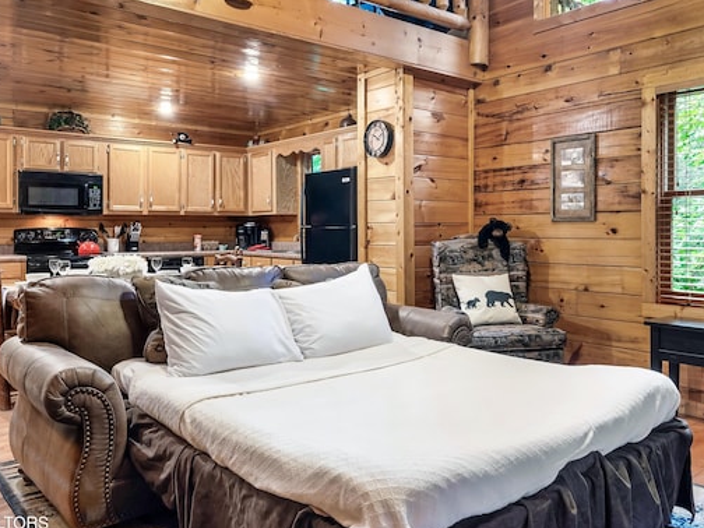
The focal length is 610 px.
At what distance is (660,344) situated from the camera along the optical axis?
353cm

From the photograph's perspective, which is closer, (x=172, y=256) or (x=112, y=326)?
(x=112, y=326)

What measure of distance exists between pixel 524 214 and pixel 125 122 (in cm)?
480

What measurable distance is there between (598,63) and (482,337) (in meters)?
2.13

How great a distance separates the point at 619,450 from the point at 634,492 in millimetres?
137

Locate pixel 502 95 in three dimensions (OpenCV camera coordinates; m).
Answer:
(1.20, -1.35, 4.81)

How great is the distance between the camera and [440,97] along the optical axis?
15.7 ft

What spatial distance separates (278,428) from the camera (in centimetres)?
183

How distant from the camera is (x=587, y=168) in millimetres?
4251

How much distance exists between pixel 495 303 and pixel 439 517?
9.28 ft

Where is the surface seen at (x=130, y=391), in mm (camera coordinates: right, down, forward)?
(-902, 521, 2522)

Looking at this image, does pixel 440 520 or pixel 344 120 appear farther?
pixel 344 120

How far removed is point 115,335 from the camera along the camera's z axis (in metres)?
2.84

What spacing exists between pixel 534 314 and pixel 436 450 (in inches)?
106

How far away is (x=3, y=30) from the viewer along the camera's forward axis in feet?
13.0

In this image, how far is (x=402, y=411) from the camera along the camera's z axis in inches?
77.6

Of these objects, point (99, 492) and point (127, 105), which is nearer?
point (99, 492)

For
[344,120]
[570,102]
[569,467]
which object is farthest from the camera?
[344,120]

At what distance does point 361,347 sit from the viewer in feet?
9.70

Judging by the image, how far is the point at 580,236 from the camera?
4.34 metres

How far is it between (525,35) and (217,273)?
3152 mm

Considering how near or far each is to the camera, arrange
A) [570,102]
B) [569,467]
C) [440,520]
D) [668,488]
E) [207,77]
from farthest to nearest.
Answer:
[207,77]
[570,102]
[668,488]
[569,467]
[440,520]

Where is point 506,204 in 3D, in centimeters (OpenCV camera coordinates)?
(123, -47, 480)
